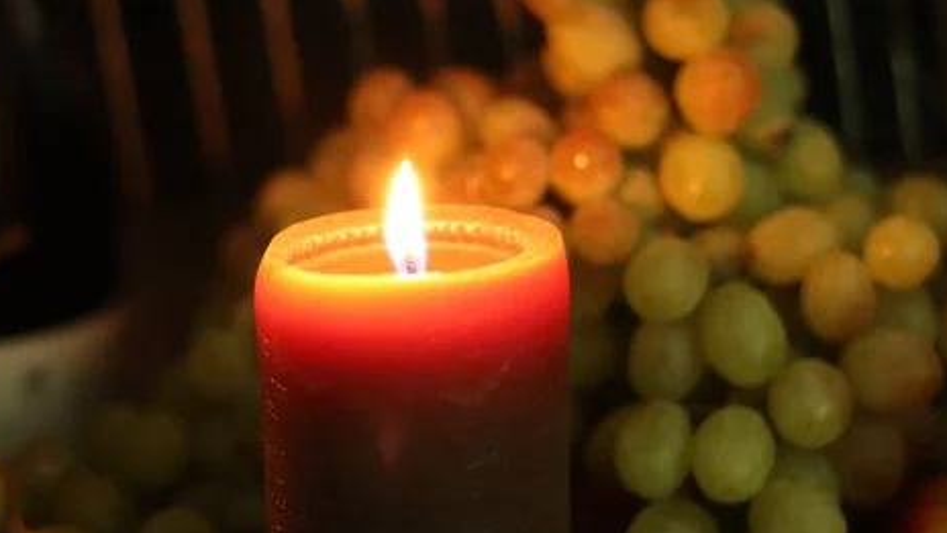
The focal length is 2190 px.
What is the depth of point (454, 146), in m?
0.54
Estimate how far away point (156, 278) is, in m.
0.81
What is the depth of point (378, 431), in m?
0.41
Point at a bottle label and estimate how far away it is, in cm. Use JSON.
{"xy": [23, 386], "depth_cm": 62.7}
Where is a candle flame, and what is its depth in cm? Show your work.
Location: (407, 223)
Endpoints: (403, 162), (409, 274)
Span in the image = sqrt((409 - 403)^2 + (274 - 162)^2) = 112 px
Real span ≈ 2.2 cm
Distance from the camera = focal length * real span / span in the image = 2190 * 2.2 / 112 = 43.0 cm
